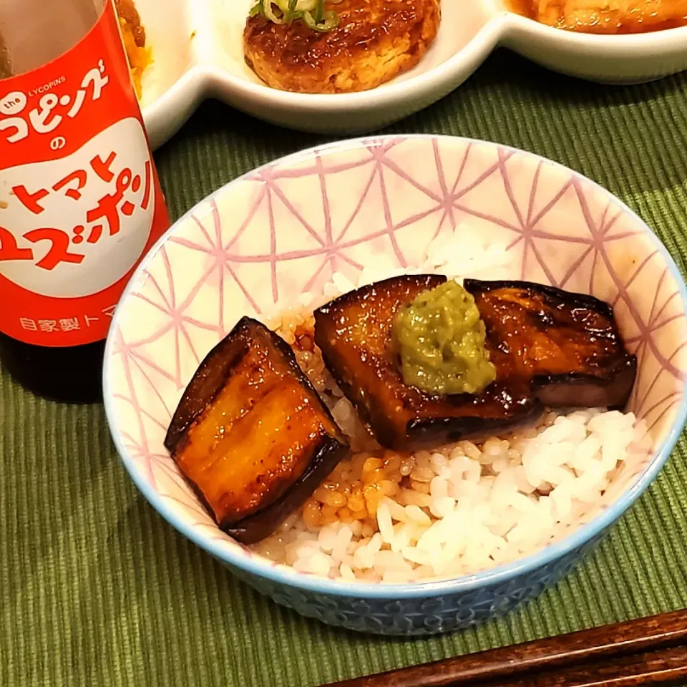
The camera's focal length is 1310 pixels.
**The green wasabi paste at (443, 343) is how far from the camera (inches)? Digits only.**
10.5

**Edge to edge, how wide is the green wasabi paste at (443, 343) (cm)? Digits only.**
1.8

